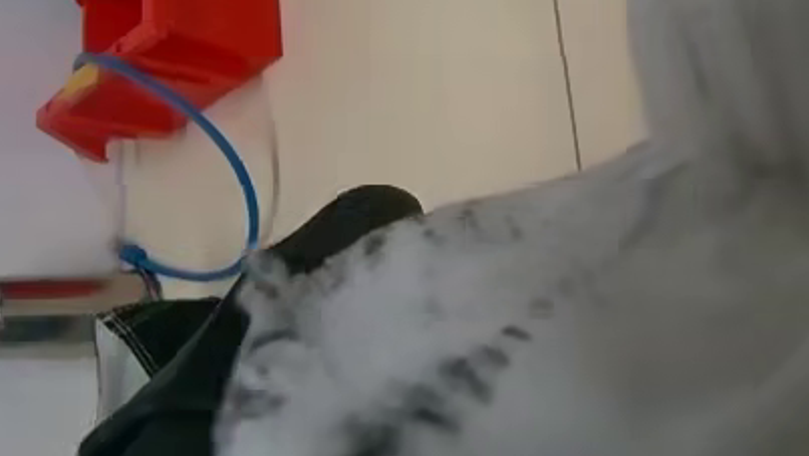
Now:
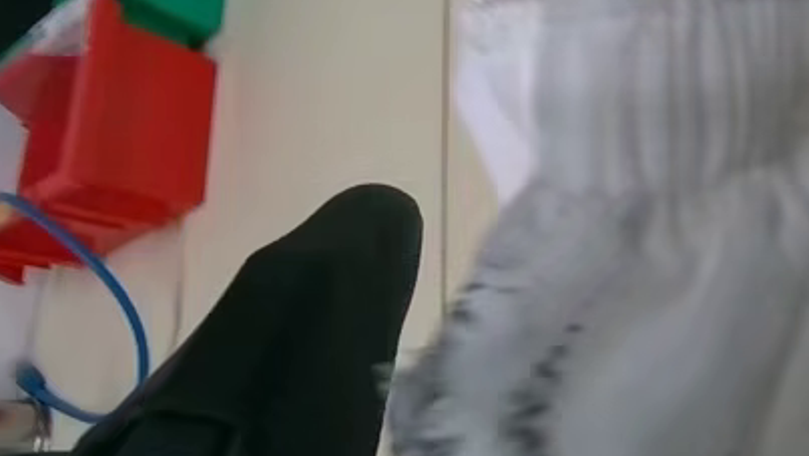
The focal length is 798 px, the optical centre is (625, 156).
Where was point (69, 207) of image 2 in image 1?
[156, 62]
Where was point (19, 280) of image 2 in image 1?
[103, 156]
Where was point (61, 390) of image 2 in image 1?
[165, 258]
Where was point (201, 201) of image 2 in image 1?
[279, 57]
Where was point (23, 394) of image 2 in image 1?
[126, 266]
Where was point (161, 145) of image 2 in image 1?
out of view
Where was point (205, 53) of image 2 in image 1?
out of view
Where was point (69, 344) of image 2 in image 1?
[163, 214]
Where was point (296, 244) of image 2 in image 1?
on the gripper
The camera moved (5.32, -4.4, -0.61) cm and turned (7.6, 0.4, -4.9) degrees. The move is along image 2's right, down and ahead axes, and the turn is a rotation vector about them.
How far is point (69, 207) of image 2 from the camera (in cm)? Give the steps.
Same point in image 1: (156, 62)
Lens distortion: too large to triangulate
Depth ~ 43.7 cm
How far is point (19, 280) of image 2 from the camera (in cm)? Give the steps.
Same point in image 1: (103, 156)
Lens distortion: too large to triangulate
Depth ~ 55.6 cm
